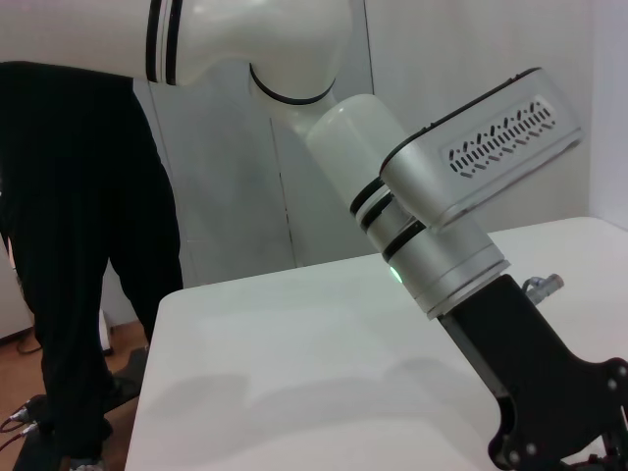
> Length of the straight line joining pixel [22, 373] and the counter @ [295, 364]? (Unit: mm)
1842
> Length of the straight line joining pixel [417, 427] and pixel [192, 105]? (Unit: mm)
1482
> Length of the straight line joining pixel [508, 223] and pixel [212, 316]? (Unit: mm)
838
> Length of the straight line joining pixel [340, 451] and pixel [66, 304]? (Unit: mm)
1061
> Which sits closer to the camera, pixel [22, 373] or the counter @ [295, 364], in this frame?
counter @ [295, 364]
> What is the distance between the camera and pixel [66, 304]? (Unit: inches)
52.3
